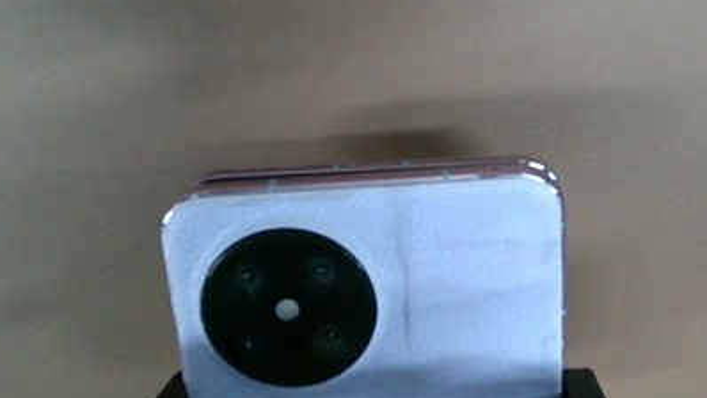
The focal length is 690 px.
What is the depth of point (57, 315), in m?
0.18
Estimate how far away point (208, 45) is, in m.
0.15
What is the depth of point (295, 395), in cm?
13.2
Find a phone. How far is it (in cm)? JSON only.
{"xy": [368, 313], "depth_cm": 12.8}
